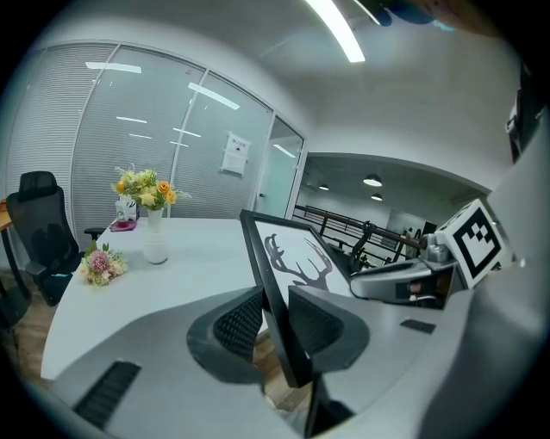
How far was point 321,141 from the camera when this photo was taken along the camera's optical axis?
7.857 ft

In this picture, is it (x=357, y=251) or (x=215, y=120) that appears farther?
(x=357, y=251)

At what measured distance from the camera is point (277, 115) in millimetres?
1782

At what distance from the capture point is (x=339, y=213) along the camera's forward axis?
594.7 cm

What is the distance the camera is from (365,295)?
126mm

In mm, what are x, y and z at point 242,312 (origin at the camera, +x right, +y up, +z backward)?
(-22, -65, -77)

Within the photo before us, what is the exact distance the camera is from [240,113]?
1.396m

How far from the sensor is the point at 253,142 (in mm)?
1670

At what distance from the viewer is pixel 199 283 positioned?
1.202 feet

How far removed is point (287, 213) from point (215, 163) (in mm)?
1679

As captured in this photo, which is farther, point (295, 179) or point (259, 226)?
point (295, 179)

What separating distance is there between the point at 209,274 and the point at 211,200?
1.317m

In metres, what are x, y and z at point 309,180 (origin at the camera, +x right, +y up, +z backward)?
(1.663, 1.920, -6.082)

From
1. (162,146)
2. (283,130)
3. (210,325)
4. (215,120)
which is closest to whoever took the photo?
(210,325)

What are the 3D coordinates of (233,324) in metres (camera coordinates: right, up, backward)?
(-0.027, -0.068, -0.068)

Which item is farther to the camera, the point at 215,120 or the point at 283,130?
the point at 283,130

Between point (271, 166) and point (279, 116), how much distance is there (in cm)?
117.2

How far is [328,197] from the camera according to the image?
621.6cm

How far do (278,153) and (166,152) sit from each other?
215.5 centimetres

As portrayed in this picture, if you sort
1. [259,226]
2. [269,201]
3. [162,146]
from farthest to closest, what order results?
[269,201] > [162,146] > [259,226]

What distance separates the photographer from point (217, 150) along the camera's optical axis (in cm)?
138.2

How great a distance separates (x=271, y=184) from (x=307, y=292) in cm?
292.9

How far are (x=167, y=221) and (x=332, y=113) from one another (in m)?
3.394
